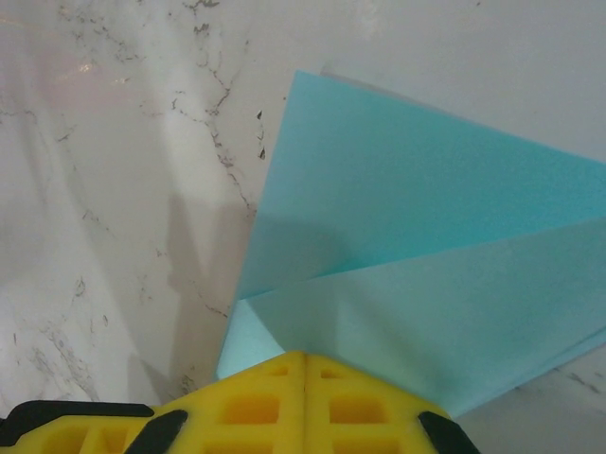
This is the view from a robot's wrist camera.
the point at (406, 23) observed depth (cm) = 7.4
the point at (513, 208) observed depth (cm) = 6.2
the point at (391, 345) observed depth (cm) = 7.7
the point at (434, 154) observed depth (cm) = 7.0
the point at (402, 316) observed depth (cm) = 7.5
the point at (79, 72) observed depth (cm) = 15.8
